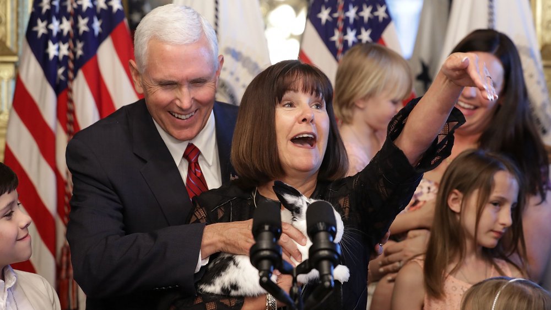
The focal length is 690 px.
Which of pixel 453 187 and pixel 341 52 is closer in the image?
pixel 453 187

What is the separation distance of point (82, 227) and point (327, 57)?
2.43 metres

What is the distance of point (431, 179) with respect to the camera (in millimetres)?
3545

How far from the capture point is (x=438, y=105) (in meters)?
1.93

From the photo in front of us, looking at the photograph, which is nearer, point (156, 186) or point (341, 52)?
point (156, 186)

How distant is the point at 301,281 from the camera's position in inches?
78.1

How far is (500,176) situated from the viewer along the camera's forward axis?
310 cm

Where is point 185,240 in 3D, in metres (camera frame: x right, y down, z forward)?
(-0.29, 0.28, 2.24)

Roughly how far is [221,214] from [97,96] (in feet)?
6.77

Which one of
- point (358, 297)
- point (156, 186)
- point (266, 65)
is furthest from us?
point (266, 65)

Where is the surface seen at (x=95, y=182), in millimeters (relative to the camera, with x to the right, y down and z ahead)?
(-682, 106, 2600)

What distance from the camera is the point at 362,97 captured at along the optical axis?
3777 millimetres

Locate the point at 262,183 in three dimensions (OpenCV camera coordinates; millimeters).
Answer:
(-47, 98, 2365)

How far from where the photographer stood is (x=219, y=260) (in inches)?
85.9

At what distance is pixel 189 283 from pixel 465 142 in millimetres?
1977

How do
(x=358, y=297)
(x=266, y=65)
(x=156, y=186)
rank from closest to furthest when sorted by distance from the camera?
(x=358, y=297) → (x=156, y=186) → (x=266, y=65)

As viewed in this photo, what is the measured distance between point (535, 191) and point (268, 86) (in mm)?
1721

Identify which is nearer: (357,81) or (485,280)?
(485,280)

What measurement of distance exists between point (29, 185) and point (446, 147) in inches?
107

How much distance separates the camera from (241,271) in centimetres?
206

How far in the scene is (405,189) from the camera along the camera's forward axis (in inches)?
79.4

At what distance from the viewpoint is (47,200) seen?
3.94 metres

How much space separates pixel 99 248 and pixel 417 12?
341 centimetres
